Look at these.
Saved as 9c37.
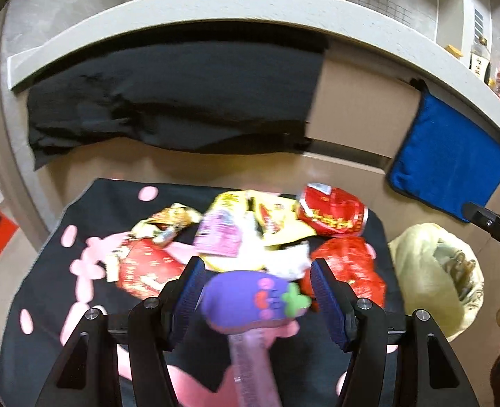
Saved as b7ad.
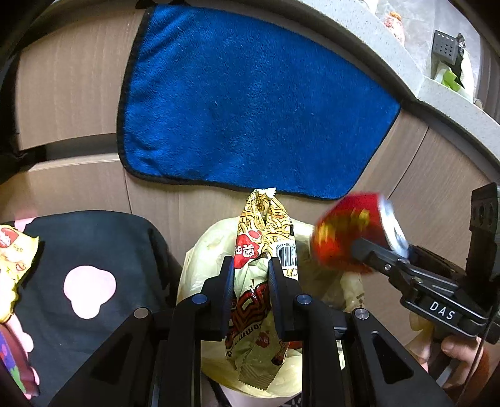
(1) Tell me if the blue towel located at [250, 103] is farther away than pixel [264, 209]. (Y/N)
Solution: Y
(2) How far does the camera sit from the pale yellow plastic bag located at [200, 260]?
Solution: The pale yellow plastic bag located at [200, 260] sits 0.196 metres from the camera.
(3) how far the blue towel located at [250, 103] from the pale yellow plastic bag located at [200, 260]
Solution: The real-world distance between the blue towel located at [250, 103] and the pale yellow plastic bag located at [200, 260] is approximately 0.167 metres.
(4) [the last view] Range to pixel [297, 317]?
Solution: The camera sees pixel [297, 317] at a depth of 0.068 metres.
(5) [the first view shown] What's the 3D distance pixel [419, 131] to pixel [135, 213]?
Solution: The distance from pixel [419, 131] to pixel [135, 213] is 0.479 metres.
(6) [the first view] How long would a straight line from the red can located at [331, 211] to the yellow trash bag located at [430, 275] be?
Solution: The 3D distance between the red can located at [331, 211] and the yellow trash bag located at [430, 275] comes to 0.198 metres.
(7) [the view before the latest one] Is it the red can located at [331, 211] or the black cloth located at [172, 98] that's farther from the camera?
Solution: Comparing the black cloth located at [172, 98] and the red can located at [331, 211], the more distant object is the red can.
